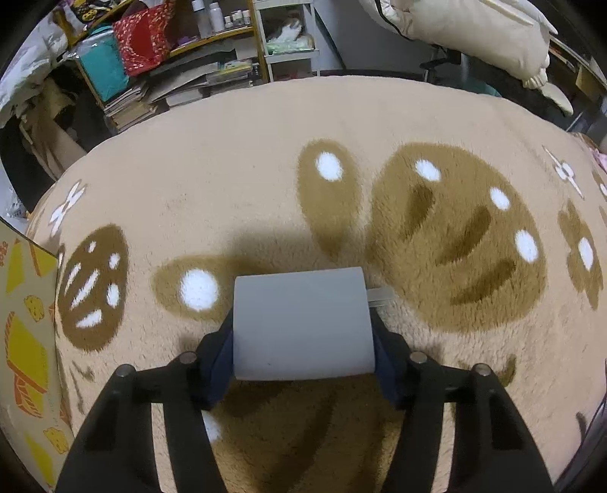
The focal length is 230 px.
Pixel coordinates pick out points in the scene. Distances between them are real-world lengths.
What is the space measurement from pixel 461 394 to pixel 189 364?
100mm

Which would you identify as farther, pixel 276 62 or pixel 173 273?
pixel 276 62

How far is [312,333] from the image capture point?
9.5 cm

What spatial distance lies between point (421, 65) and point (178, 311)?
1016 millimetres

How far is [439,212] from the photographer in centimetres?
13.7

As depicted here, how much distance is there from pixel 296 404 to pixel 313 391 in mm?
11

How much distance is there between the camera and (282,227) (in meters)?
0.14

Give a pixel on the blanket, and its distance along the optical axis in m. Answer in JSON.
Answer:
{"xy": [266, 171], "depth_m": 0.165}

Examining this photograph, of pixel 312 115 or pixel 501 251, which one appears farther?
pixel 312 115

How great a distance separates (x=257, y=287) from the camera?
4.23 inches

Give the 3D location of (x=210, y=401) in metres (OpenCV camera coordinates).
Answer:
(-0.031, 0.051, 0.063)

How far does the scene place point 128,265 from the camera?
0.14 meters

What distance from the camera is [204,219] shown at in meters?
0.15

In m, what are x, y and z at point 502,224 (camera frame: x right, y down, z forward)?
(0.154, -0.021, 0.131)

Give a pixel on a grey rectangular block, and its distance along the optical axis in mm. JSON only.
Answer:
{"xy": [300, 322], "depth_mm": 98}

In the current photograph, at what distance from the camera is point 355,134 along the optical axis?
177mm

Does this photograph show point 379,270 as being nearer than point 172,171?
Yes

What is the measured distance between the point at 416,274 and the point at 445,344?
4.4 cm

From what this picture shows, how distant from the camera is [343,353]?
0.09 m
